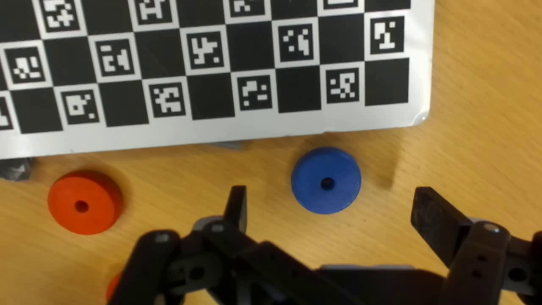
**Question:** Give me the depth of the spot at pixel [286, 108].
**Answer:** 143 mm.

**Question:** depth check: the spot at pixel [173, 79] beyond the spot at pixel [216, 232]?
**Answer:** Yes.

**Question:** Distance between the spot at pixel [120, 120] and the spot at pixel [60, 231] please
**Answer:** 92 mm.

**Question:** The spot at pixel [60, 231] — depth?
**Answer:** 184 mm.

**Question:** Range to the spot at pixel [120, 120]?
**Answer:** 143 mm.

